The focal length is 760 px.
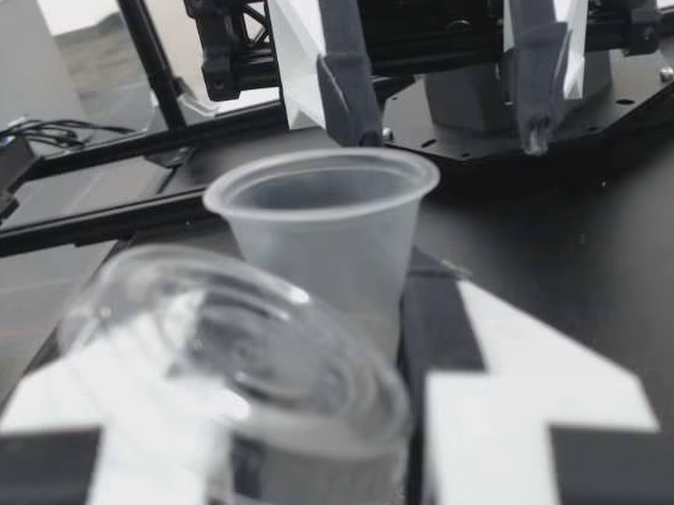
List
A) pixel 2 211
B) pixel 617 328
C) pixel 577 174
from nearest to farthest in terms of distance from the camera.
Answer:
pixel 617 328, pixel 577 174, pixel 2 211

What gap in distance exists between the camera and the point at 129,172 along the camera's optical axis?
76.9cm

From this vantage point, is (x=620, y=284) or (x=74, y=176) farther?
(x=74, y=176)

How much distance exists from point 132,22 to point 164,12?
42 millimetres

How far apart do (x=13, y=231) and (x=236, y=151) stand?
21.0 centimetres

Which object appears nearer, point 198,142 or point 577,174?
point 577,174

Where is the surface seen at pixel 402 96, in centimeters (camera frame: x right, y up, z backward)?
(5.2, 12.4, -61.0)

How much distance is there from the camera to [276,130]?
2.381ft

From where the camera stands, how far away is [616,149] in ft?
1.61

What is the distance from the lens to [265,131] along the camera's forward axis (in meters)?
0.73

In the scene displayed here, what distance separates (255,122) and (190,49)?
101 mm

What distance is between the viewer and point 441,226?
0.47 meters

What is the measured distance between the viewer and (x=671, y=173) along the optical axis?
44.4cm

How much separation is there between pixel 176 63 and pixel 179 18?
43mm

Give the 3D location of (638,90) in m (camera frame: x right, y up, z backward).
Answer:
(0.183, 0.099, -0.466)

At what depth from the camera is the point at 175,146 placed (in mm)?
767

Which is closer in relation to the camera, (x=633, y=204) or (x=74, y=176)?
(x=633, y=204)

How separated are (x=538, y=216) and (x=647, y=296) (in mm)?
105

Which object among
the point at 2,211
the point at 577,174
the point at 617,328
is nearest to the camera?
the point at 617,328

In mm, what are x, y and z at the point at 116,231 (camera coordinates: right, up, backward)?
(-183, 18, -631)

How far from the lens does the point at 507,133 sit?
1.627 ft

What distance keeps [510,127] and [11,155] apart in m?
0.51

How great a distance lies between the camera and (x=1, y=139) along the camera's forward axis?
30.50 inches
